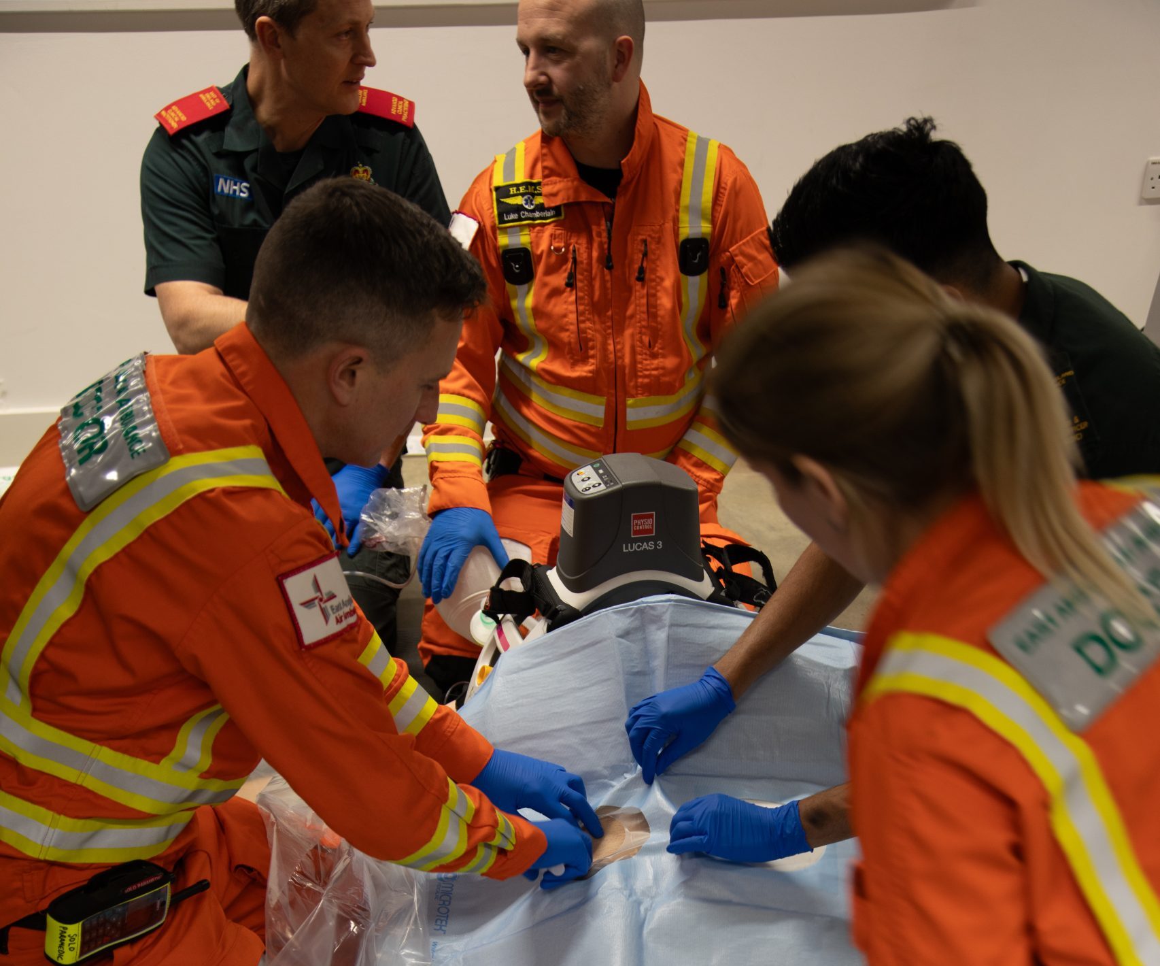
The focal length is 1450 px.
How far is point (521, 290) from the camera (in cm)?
256.9
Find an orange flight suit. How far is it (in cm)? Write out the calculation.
Pixel: (596, 322)
Edge pixels: (425, 656), (689, 131)
Apparent span = √((689 - 425)² + (656 - 131)²) = 588 px
Physical span ≈ 103.6 cm
Distance = focal length × physical span / apparent span = 1450 × 103.6 / 588 = 255.5 cm
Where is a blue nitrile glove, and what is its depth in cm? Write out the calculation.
Pixel: (737, 829)
Edge pixels: (670, 826), (804, 834)
Apparent span = √((804 - 670)² + (834 - 826)²) = 134 px
Physical span ≈ 17.3 cm
Distance = focal length × physical span / apparent span = 1450 × 17.3 / 134 = 187.2 cm
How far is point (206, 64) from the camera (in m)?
3.26
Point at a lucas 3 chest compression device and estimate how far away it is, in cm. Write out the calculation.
Pixel: (627, 548)
Edge pixels: (500, 573), (765, 555)
Apparent span = √((765 - 500)² + (573 - 555)²) = 266 px
Physical span ≈ 38.8 cm
Distance = focal length × physical span / apparent span = 1450 × 38.8 / 266 = 211.5 cm
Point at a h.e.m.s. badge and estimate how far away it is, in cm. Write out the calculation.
Pixel: (523, 205)
Edge pixels: (496, 200), (563, 211)
Apparent span = √((563 - 496)² + (211 - 200)²) = 68 px
Physical span ≈ 12.0 cm
Distance = focal length × physical span / apparent span = 1450 × 12.0 / 68 = 255.9 cm
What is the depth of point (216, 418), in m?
1.69
